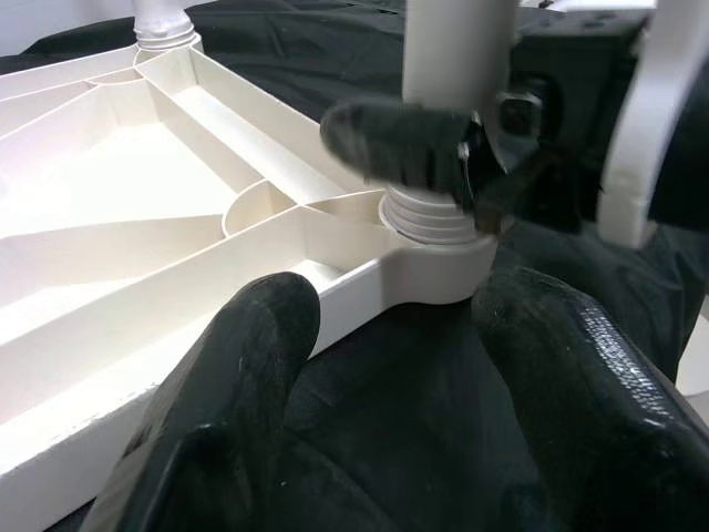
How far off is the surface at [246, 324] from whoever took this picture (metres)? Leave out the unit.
0.07
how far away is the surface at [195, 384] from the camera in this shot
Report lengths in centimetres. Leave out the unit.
6
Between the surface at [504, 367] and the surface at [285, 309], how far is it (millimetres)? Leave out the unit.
40
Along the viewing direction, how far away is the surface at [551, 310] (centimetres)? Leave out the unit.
7
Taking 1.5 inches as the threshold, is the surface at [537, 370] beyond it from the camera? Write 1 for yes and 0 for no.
1
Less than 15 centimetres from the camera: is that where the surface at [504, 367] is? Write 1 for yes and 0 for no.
1
